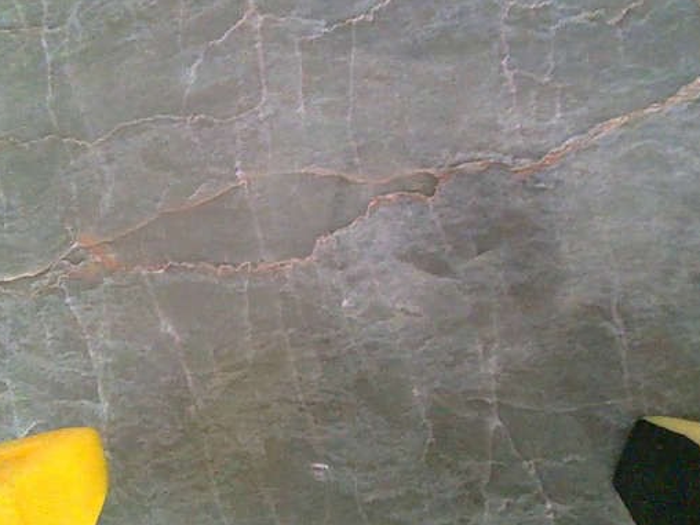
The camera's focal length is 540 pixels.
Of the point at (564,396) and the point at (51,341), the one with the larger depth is the point at (51,341).
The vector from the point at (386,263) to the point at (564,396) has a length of 4 centimeters.
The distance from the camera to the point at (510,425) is 10 centimeters.
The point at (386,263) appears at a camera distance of 10 centimeters.
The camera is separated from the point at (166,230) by 11 centimeters.
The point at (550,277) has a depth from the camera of 9 centimeters.
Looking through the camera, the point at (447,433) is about 10 centimeters away.
